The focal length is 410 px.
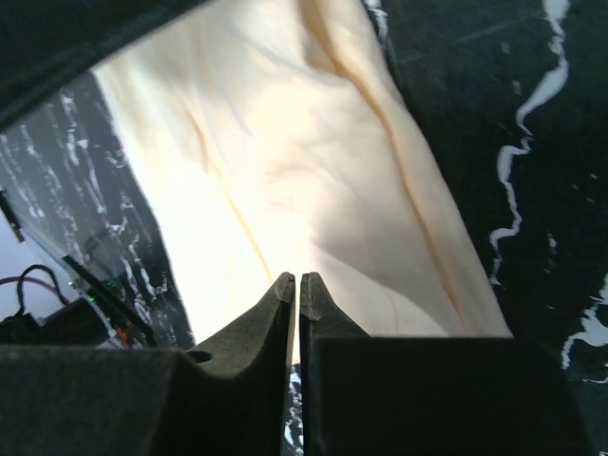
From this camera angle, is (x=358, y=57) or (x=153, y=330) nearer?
(x=358, y=57)

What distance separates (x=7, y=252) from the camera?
2.254ft

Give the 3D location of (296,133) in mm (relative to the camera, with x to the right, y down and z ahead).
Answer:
(-2, -33, 143)

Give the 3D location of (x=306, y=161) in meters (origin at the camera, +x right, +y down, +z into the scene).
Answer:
(0.001, -0.024, 0.147)

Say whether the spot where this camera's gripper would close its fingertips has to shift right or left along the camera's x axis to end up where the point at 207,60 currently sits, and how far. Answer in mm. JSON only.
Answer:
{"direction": "left", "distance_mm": 34}

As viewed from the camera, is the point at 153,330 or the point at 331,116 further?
the point at 153,330

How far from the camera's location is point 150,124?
8.22 inches

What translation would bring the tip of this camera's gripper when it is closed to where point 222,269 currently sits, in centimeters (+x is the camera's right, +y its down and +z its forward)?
(-4.3, 0.4, 8.4)

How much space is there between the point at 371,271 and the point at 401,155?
0.050m

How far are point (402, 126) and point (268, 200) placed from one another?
73 millimetres

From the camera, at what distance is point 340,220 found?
0.152m

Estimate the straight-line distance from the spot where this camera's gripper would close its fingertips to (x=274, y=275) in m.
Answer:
0.051

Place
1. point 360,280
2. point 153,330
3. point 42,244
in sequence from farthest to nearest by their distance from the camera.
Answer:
point 42,244
point 153,330
point 360,280

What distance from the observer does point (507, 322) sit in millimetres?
127

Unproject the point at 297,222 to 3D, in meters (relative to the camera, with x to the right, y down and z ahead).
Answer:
(-0.002, -0.002, 0.168)

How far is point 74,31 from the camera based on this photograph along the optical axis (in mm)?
88

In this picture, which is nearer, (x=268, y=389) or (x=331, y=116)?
(x=268, y=389)

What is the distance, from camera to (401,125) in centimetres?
11.7

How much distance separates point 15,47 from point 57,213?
0.426m

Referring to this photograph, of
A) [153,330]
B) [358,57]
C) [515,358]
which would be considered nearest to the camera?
[515,358]

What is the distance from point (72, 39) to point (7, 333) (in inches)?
17.68

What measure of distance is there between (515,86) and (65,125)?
0.315 metres

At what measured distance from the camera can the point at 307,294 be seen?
0.120 m

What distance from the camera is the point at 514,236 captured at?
0.368 feet

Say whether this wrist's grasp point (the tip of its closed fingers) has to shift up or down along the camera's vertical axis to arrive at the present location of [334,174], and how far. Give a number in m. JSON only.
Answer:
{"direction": "up", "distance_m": 0.038}

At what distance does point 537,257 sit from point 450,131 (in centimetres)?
4.2

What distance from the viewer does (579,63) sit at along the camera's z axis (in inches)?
3.31
